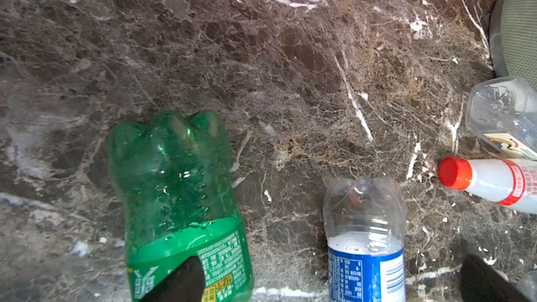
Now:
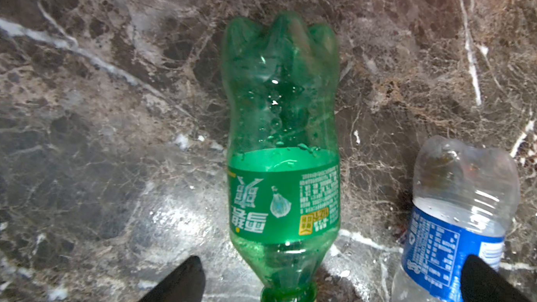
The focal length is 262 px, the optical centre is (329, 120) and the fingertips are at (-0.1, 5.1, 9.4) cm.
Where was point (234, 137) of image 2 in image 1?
[128, 233]
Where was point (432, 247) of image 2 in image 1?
[344, 280]
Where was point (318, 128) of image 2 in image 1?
[212, 202]
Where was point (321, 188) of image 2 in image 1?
[221, 257]
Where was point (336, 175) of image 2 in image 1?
[237, 241]
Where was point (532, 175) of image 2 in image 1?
[430, 188]
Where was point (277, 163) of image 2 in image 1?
[171, 247]
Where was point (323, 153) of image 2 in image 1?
[219, 224]
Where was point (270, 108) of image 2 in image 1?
[159, 198]
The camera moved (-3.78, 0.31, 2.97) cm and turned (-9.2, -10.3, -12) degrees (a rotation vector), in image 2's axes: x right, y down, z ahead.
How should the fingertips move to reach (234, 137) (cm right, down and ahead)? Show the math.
In image 1: (128, 233)
Lens distortion: small
With the camera's turn undone = (128, 233) rotated by (9.2, 10.3, 12) degrees = (189, 144)
Parallax in x = 189 - 234 = -45 px
Pixels from centre = 189 - 329 = -140 px
Depth = (focal length · move right - pixels from centre · move ahead) / parallax = (262 · (-3.78) - (-140) · 2.97) / (-45) = (-990.36 - (-415.8)) / (-45) = -574.56 / (-45) = 12.8 cm
Right of the camera = (x - centre x) · depth / focal length = (234 - 329) · 12.8 / 262 = -4.6 cm
Down from the camera = (y - centre y) · depth / focal length = (137 - 120) · 12.8 / 262 = 0.8 cm
From the fingertips = (right, down, depth) - fingertips = (-4.6, 0.8, 12.8) - (-0.1, 5.1, 9.4) = (-4.5, -4.3, 3.4) cm
Between the fingers? no
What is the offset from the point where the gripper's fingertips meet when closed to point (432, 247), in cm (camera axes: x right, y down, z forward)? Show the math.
In image 1: (344, 280)
Lens distortion: small
With the camera's turn undone = (344, 280) rotated by (9.2, 10.3, 12) degrees = (361, 233)
Parallax in x = 361 - 432 = -71 px
Pixels from centre = 361 - 329 = 32 px
Depth = (focal length · move right - pixels from centre · move ahead) / parallax = (262 · (-3.78) - 32 · 2.97) / (-71) = (-990.36 - 95.04) / (-71) = -1085.4 / (-71) = 15.3 cm
Right of the camera ≈ 6.0 cm
Down from the camera ≈ 6.9 cm
From the fingertips = (right, down, depth) - fingertips = (6.0, 6.9, 15.3) - (-0.1, 5.1, 9.4) = (6.1, 1.8, 5.9) cm
Between the fingers? no
